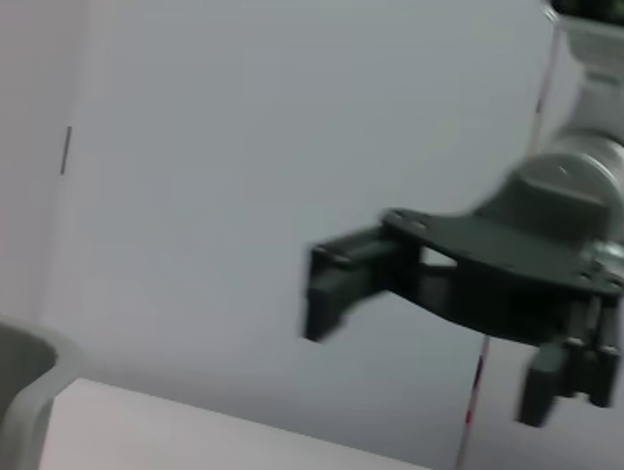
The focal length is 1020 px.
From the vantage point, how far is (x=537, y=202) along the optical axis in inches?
16.88

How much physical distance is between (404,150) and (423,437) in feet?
0.827

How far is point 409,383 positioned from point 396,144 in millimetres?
210

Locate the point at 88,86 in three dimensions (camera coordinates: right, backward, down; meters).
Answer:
(-0.196, -0.901, -0.130)

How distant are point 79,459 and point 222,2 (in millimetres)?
392

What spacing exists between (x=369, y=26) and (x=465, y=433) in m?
0.363

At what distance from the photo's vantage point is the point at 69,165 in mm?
914

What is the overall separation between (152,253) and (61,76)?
0.564 ft

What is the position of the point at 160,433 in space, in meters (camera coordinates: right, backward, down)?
(-0.117, -0.809, 0.154)

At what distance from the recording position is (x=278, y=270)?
2.964 ft

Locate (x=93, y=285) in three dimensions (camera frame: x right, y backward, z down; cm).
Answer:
(-19.5, -92.7, 4.5)

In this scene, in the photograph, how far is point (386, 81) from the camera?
2.846ft

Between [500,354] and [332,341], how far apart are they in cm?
14.6

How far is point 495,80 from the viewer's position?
85.6 centimetres

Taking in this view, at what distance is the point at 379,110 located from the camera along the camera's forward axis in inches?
34.33

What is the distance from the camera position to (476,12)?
0.849 metres

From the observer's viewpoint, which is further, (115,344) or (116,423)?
(115,344)

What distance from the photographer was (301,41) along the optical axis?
872 millimetres

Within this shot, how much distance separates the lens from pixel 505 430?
0.897 meters
